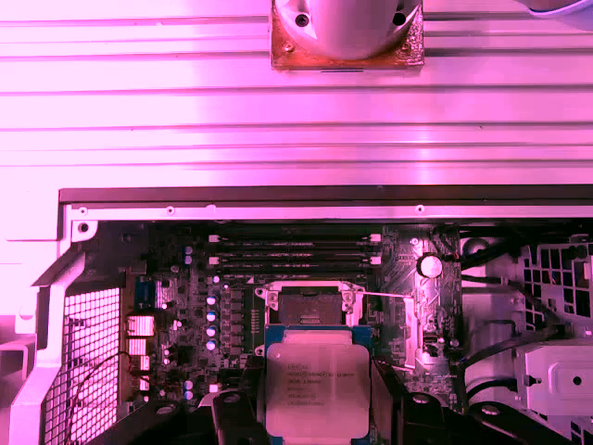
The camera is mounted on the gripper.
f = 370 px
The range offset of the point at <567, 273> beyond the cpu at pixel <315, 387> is 0.165 m.
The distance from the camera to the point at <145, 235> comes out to 0.329 m.
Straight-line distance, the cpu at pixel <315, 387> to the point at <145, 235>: 0.240 m.
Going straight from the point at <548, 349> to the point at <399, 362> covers 0.123 m.
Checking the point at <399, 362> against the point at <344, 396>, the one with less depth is the point at <344, 396>.
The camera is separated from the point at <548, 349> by 0.302 m.
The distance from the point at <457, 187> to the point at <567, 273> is 0.123 m.
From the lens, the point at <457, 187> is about 0.299 m away.
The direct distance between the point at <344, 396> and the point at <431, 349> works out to 0.194 m.
